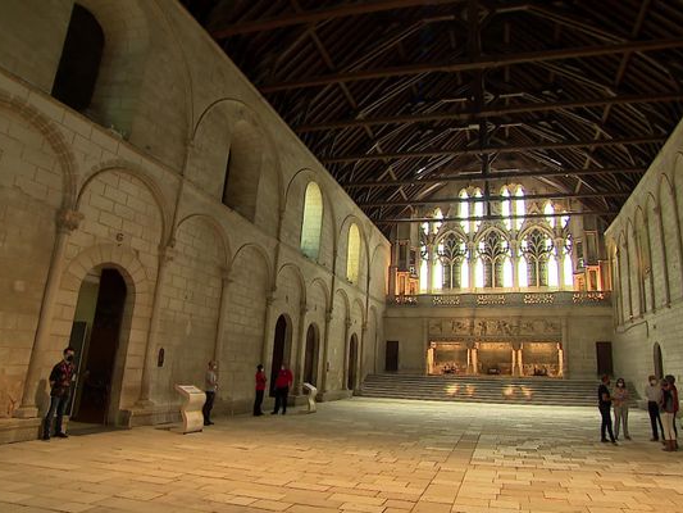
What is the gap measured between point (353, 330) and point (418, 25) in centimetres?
1194

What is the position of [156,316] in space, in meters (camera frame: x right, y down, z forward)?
(-3.52, 1.14, 9.36)

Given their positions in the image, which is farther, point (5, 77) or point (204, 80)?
point (204, 80)

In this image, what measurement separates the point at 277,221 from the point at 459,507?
1063 cm

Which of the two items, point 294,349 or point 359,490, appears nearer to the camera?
point 359,490

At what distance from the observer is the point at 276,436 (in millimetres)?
8628

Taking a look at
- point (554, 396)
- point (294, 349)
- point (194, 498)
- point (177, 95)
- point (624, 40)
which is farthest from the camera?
point (554, 396)

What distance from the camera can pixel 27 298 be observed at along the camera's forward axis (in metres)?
7.00

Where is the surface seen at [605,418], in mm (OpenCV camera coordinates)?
(4901, 3012, 9287)

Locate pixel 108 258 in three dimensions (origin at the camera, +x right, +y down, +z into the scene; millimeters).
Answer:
(-3961, 32, 8314)

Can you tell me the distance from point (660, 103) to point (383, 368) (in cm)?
1668

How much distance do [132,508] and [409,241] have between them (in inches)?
951

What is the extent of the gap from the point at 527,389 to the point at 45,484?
19627mm

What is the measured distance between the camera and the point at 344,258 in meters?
19.9

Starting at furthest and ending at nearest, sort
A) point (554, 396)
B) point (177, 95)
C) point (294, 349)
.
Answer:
1. point (554, 396)
2. point (294, 349)
3. point (177, 95)

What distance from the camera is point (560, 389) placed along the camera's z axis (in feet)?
68.0

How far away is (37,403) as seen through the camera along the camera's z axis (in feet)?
23.2

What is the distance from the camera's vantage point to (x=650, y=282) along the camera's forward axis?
1650 centimetres

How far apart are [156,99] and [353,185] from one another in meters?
10.6

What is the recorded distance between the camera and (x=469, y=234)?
27631 millimetres

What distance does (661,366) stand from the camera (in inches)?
625

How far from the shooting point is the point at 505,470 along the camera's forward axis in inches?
256

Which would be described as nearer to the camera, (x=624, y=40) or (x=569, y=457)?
(x=569, y=457)
